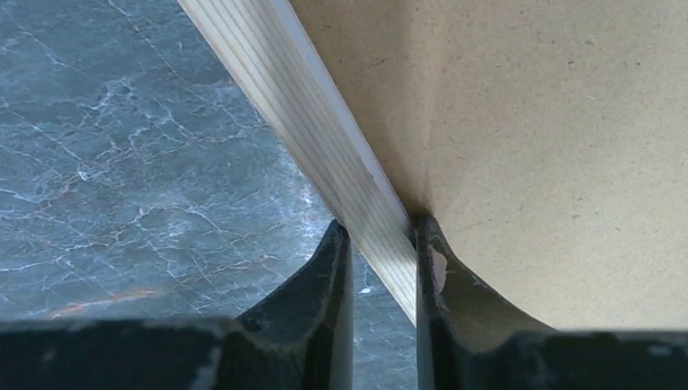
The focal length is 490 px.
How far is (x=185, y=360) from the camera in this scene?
0.035 m

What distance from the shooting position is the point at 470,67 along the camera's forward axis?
0.115 m

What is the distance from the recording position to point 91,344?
0.036 m

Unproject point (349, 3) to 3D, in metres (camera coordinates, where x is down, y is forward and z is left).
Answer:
(-0.042, 0.104, -0.001)

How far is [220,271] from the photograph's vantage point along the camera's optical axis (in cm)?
18.6

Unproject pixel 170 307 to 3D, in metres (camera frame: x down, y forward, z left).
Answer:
(0.045, 0.206, 0.069)

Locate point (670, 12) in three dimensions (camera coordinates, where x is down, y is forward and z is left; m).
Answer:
(-0.041, 0.101, -0.074)

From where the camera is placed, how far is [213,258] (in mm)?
181

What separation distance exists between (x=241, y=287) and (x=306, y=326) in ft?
0.421

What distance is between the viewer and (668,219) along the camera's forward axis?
0.498 ft

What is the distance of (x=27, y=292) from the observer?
0.198m

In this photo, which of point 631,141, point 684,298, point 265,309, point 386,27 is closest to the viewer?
point 265,309

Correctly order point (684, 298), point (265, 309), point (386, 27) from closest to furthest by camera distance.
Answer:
point (265, 309) → point (386, 27) → point (684, 298)

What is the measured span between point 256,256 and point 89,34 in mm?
92

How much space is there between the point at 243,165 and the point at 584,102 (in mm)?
96

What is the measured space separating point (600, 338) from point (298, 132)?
3.97 inches

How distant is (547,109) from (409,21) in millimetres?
45

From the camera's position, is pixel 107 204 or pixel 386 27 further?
pixel 107 204

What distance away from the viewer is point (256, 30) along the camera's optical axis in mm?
105

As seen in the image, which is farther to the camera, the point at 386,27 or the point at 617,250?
the point at 617,250

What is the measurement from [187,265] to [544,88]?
0.136m

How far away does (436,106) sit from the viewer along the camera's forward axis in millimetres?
124

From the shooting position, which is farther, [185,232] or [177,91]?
[185,232]
